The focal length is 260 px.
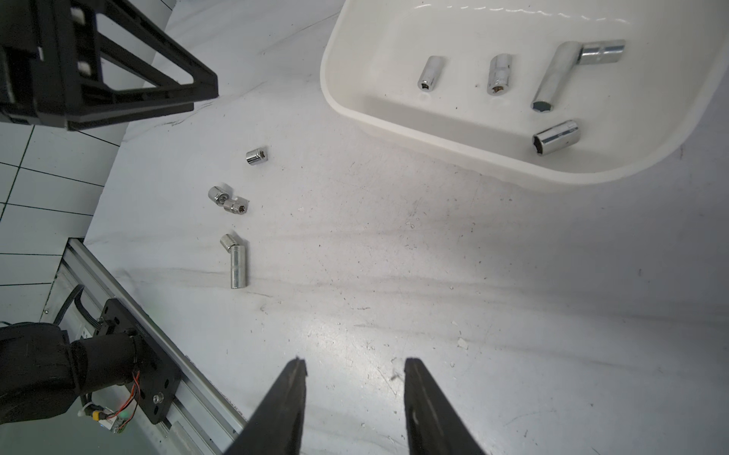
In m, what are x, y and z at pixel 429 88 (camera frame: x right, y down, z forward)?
(0.073, -0.129, 0.252)

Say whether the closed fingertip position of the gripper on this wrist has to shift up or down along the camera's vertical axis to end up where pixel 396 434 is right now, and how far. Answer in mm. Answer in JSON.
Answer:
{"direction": "down", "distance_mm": 118}

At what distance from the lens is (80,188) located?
19.12 inches

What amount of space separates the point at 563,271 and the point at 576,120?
0.368ft

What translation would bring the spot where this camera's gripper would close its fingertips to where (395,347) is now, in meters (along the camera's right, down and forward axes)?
(0.035, 0.052, 0.139)

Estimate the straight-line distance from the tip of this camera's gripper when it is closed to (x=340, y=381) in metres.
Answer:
0.180

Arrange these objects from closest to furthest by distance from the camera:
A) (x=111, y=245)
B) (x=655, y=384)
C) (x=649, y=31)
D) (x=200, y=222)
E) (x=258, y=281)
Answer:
(x=655, y=384) → (x=649, y=31) → (x=258, y=281) → (x=200, y=222) → (x=111, y=245)

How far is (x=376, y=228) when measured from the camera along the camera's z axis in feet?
0.848

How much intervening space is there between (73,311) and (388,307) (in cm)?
57.1

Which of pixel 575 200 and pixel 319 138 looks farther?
pixel 319 138

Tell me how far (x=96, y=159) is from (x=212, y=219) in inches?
13.53

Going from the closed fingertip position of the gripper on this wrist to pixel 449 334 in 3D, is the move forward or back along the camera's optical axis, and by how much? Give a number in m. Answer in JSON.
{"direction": "forward", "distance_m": 0.123}

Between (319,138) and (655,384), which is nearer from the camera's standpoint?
(655,384)

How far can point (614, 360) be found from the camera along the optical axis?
175mm

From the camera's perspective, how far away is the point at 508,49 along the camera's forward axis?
0.229 m

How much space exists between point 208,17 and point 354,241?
1.508 feet

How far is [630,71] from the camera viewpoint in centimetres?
19.2

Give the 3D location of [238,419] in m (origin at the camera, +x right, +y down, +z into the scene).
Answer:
(-0.134, 0.204, 0.291)

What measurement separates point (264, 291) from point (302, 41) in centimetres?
30.5

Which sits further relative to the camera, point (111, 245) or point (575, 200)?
point (111, 245)

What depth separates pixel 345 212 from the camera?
27.5 cm

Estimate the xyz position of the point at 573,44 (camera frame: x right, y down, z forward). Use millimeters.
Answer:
(173, -136, 202)

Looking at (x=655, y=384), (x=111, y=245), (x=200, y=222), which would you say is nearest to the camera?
(x=655, y=384)

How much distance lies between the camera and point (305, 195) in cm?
29.9

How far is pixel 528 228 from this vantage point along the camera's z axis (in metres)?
0.207

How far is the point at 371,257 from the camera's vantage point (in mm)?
256

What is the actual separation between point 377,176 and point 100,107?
207 mm
